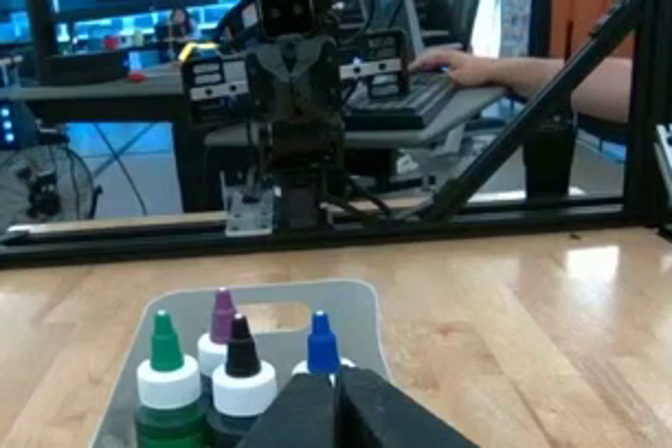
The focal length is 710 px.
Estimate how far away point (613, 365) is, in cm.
48.3
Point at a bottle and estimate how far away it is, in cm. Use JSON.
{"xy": [174, 440], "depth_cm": 31.0}
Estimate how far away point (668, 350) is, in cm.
49.6
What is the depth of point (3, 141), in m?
5.317
